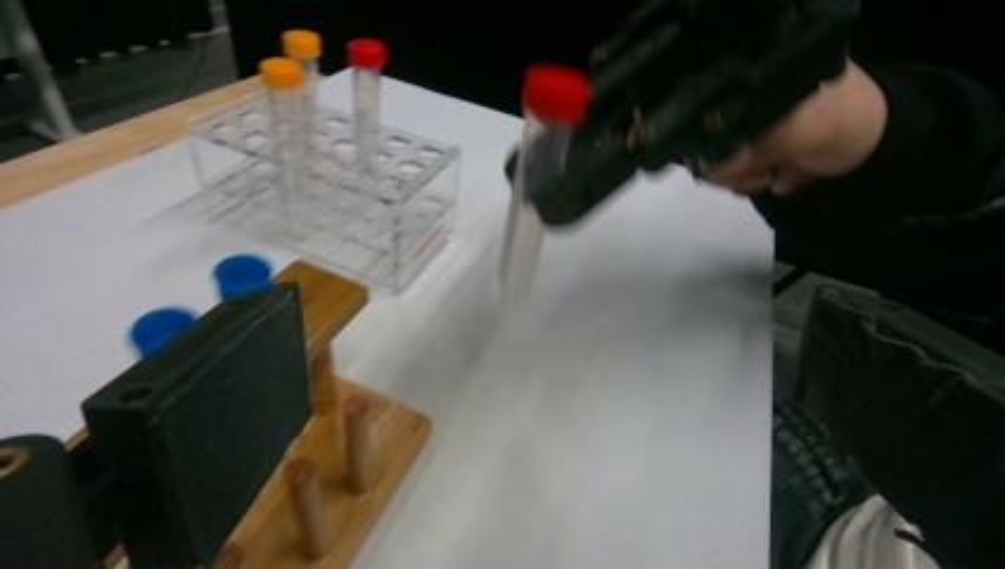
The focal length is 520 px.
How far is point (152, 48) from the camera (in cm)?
217.0
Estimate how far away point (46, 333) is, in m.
0.273
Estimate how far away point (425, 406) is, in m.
0.271
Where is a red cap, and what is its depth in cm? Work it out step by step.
Pixel: (555, 86)
Endpoints: (525, 87), (586, 99)
Size in pixels = √((586 − 525)² + (99 − 87)²) = 62 px
True size ≈ 2.0 cm
Distance = focal length × true size / size in pixels = 520 × 2.0 / 62 = 16.8 cm
